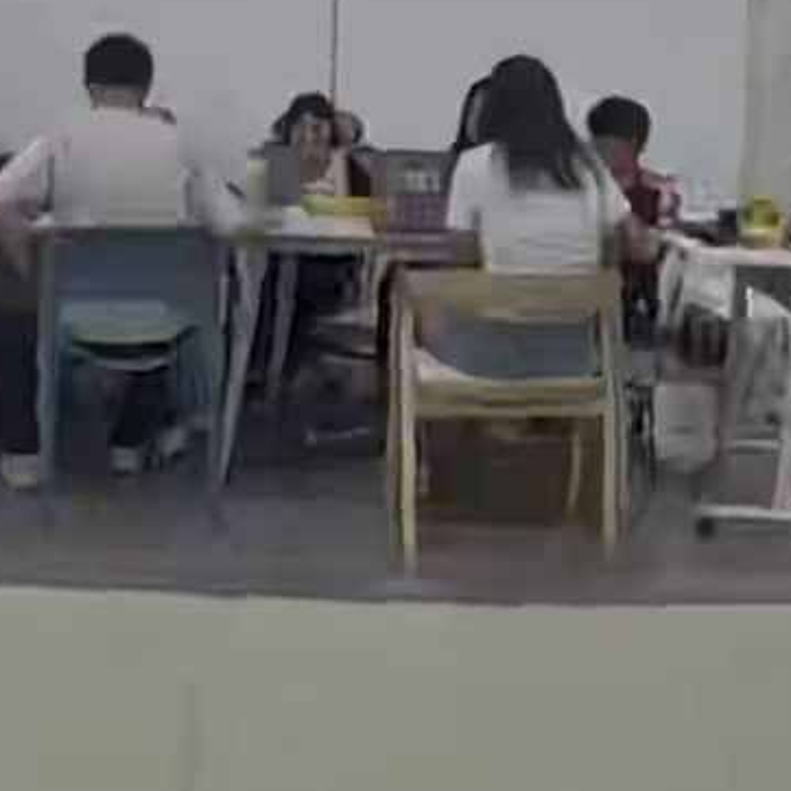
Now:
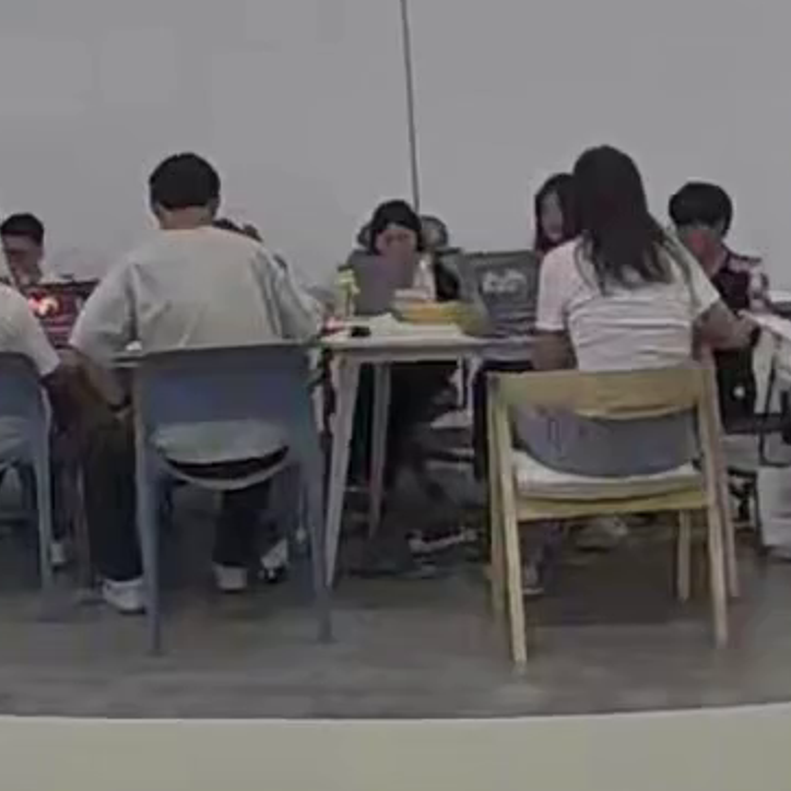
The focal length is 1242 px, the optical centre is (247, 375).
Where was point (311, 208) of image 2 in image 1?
[226, 97]
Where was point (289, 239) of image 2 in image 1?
[203, 125]
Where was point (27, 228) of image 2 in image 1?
out of view
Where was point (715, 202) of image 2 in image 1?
[633, 118]
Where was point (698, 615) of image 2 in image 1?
[586, 521]
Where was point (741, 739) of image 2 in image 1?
[630, 645]
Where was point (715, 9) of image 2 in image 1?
out of view
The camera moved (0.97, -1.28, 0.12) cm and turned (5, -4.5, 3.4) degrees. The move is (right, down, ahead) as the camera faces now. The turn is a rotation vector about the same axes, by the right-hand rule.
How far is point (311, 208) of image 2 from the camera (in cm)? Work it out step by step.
Match in image 1: (226, 97)
Lens distortion: small
Corrected for the turn = (226, 97) rotated by (-5, 4.5, -3.4) degrees = (310, 207)
Disparity in x = 310 - 311 = -1 px, too small to triangulate
Depth by eye ≈ 603.0 cm
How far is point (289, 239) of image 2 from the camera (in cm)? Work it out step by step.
Match in image 1: (203, 125)
Lens distortion: small
Corrected for the turn = (203, 125) rotated by (-5, 4.5, -3.4) degrees = (289, 236)
Disparity in y = 236 - 239 = -3 px, too small to triangulate
Depth by eye ≈ 606.7 cm
